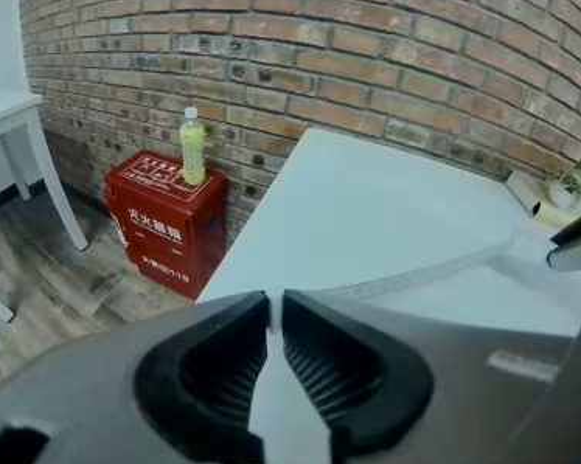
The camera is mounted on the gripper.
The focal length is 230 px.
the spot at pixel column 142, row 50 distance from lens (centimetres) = 48.0
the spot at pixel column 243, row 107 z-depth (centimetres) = 54.5
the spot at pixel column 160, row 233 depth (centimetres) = 68.0
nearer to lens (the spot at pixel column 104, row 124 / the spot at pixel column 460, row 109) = spot at pixel column 460, row 109
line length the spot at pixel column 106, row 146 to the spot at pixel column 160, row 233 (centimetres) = 53.0
